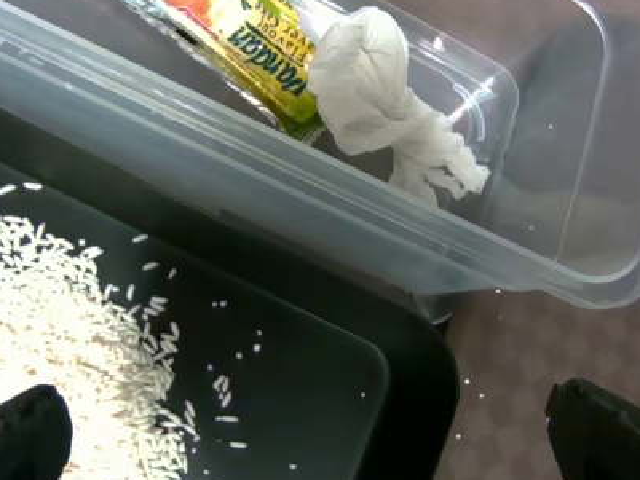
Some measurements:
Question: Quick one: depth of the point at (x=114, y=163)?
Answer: 18.0 cm

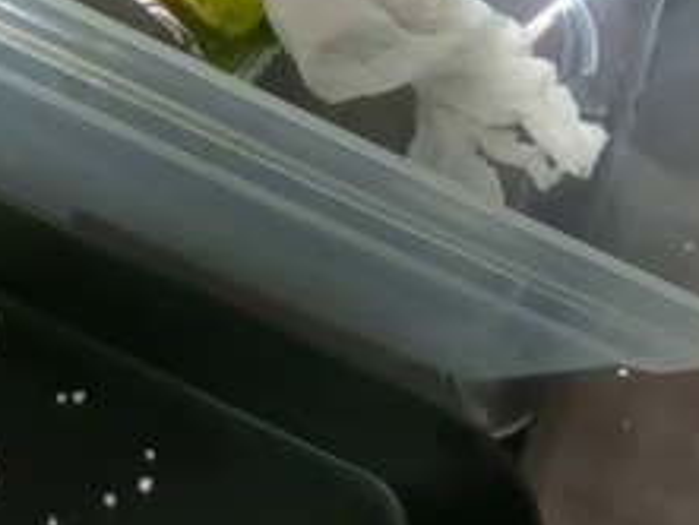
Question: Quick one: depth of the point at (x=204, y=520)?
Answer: 21.0 cm

